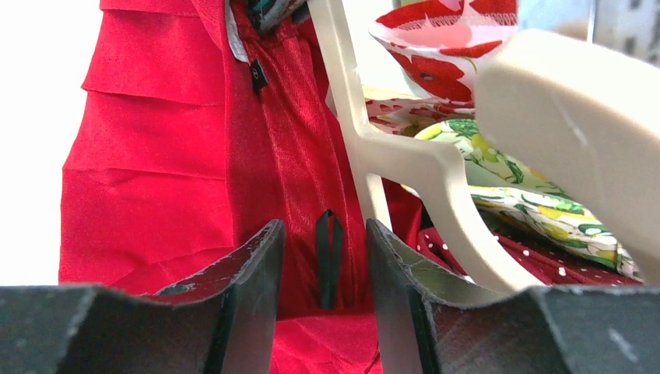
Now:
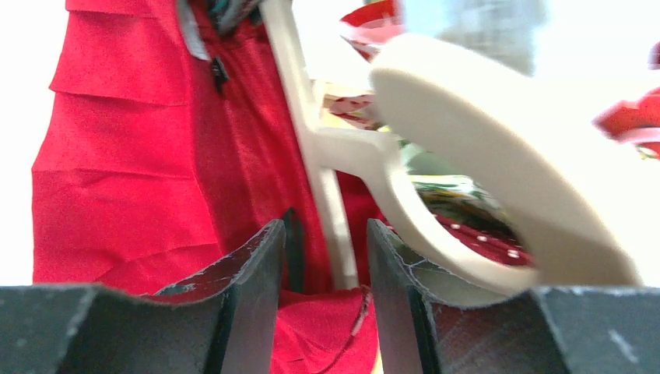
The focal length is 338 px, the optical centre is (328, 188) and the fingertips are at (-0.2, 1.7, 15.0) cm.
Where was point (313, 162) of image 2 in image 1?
[359, 167]
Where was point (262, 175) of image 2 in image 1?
[299, 178]
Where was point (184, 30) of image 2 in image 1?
[226, 29]
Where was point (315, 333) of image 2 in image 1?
[344, 346]
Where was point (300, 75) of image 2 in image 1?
[349, 77]
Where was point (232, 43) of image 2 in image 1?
[272, 42]
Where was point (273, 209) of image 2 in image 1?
[309, 213]
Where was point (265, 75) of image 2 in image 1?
[305, 75]
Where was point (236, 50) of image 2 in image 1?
[276, 49]
